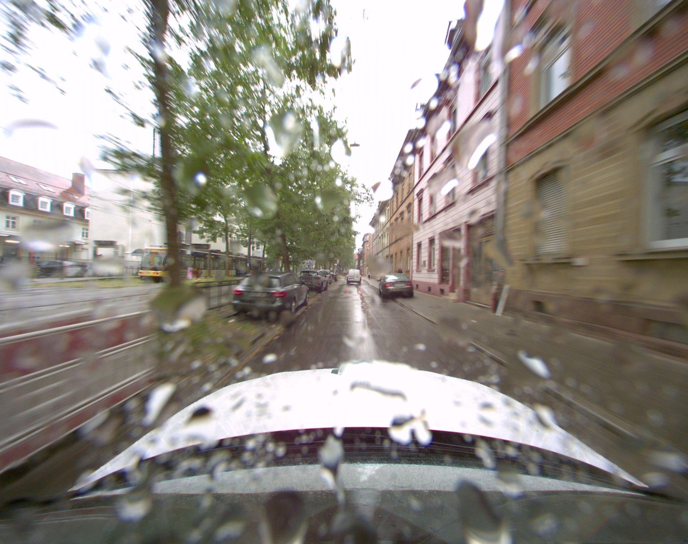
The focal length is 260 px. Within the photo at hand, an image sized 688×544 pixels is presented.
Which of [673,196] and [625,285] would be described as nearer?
[625,285]

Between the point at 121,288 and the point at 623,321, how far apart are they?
907 inches

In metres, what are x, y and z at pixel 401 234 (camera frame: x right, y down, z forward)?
(5.21, -3.50, 25.67)

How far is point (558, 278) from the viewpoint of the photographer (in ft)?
20.5

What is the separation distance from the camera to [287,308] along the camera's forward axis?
24.4ft

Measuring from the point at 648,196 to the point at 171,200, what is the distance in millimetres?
8591

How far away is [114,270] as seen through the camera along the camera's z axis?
2729 cm

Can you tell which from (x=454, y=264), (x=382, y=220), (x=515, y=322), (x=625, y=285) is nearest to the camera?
(x=625, y=285)

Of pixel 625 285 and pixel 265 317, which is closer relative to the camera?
pixel 625 285

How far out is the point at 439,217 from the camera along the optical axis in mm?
14592

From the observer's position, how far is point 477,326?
6683 millimetres

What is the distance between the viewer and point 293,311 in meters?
8.42

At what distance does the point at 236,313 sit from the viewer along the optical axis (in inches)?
289

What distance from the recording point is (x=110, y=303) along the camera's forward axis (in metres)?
2.50

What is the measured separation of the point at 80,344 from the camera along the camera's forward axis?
7.50 feet

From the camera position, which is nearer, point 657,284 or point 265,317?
point 657,284

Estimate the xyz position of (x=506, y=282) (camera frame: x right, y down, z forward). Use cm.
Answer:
(500, 38, 817)

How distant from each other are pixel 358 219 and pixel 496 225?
804cm

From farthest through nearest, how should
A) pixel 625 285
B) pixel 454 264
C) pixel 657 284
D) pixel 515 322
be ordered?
pixel 454 264 → pixel 515 322 → pixel 625 285 → pixel 657 284

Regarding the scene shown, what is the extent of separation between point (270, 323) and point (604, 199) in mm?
8166

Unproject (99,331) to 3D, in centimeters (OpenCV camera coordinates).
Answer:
(-238, 58, 246)

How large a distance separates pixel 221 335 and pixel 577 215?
26.9 ft

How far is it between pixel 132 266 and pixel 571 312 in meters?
41.7
